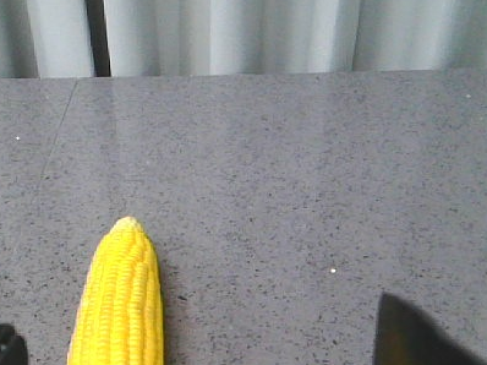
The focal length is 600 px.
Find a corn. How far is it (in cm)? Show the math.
Position in the image: (119, 348)
Edges: (71, 340), (164, 356)
Apparent span = sqrt((164 - 71)^2 + (356 - 340)^2) = 94 px
Physical span: about 4.9 cm
Depth = focal length * physical span / apparent span = 600 * 4.9 / 94 = 31.3 cm
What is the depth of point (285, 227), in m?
0.454
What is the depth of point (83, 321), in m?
0.324
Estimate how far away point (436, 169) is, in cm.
51.7
